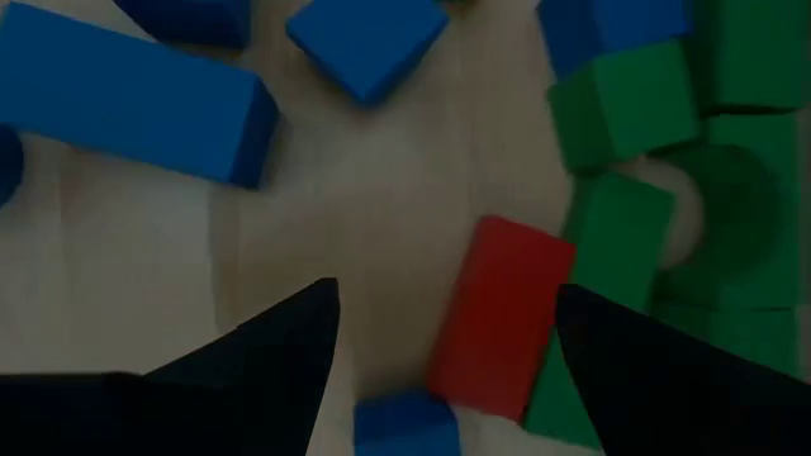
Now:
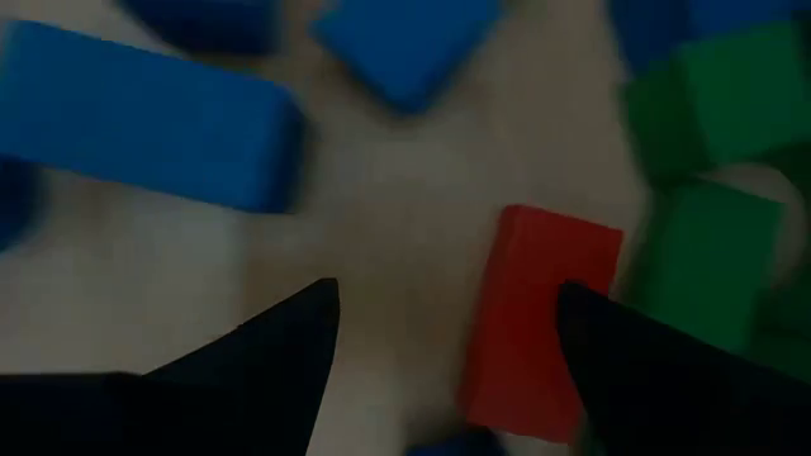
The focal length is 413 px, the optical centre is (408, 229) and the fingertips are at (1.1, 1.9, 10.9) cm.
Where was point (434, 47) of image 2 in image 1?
[389, 49]
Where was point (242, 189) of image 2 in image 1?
[221, 165]
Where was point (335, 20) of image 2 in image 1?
[305, 19]
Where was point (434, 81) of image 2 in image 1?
[388, 79]
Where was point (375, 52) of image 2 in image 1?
[338, 51]
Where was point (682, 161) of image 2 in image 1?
[595, 157]
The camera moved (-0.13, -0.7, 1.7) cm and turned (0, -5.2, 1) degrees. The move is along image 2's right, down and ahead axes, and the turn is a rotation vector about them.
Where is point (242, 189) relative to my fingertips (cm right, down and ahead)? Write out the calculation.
In image 1: (221, 165)
Lens distortion: small
Without the rotation = (221, 165) rotated by (0, 5.2, -1) degrees = (263, 170)
Parallax in x = 263 - 242 = 21 px
Pixels from centre = 263 - 408 = -145 px
Depth = (focal length * move right - pixels from centre * move ahead) / parallax = (413 * (-0.13) - (-145) * 1.7) / 21 = (-53.69 - (-246.5)) / 21 = 192.81 / 21 = 9.2 cm
Right of the camera = (x - centre x) * depth / focal length = (242 - 408) * 9.2 / 413 = -3.7 cm
Down from the camera = (y - centre y) * depth / focal length = (189 - 229) * 9.2 / 413 = -0.9 cm
From the fingertips = (right, down, depth) - fingertips = (-3.7, -0.9, 9.2) - (1.1, 1.9, 10.9) = (-4.8, -2.8, -1.7) cm
Between the fingers? no
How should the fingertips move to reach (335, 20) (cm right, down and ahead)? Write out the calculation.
In image 1: (305, 19)
Lens distortion: small
Without the rotation = (305, 19) rotated by (0, 5.2, -1) degrees = (340, 24)
Parallax in x = 340 - 335 = 5 px, too small to triangulate
Depth: about 9.7 cm
Right of the camera = (x - centre x) * depth / focal length = (335 - 408) * 9.7 / 413 = -1.7 cm
Down from the camera = (y - centre y) * depth / focal length = (20 - 229) * 9.7 / 413 = -4.9 cm
From the fingertips = (right, down, depth) - fingertips = (-1.7, -4.9, 9.7) - (1.1, 1.9, 10.9) = (-2.8, -6.8, -1.2) cm
Between the fingers? no
